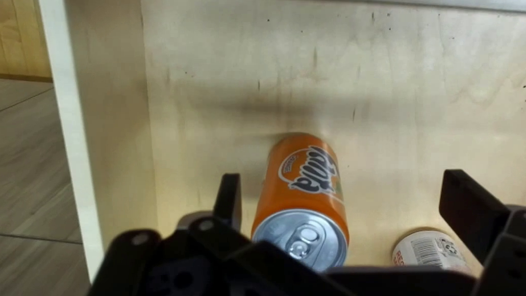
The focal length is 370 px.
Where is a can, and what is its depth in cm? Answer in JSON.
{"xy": [300, 221], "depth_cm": 20.2}
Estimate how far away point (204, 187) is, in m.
0.322
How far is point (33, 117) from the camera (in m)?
0.741
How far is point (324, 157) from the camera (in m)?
0.260
